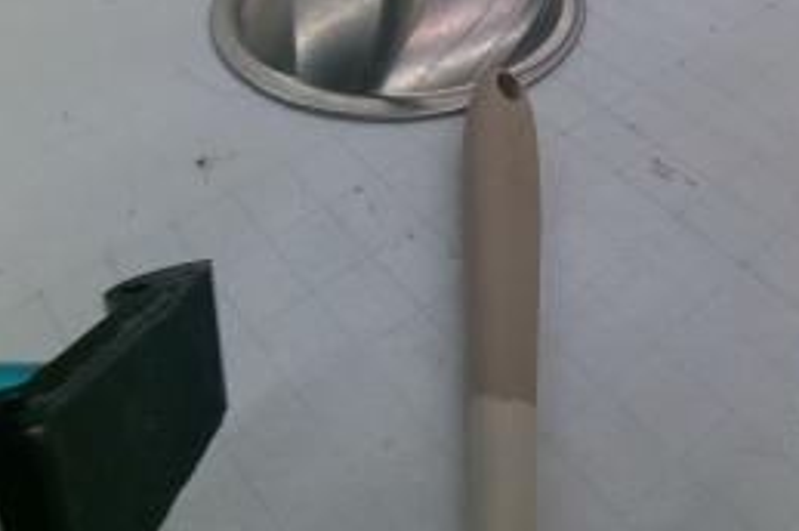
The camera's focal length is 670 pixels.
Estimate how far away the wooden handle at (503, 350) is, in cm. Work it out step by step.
Physical span ≈ 1.6 cm
Opposite edges: (467, 350), (535, 350)
Span in the image = 535 - 467 = 68 px
Depth = focal length × physical span / span in the image = 670 × 1.6 / 68 = 15.8 cm
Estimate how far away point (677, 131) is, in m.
0.223
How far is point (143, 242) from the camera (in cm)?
19.6
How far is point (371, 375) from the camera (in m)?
0.169
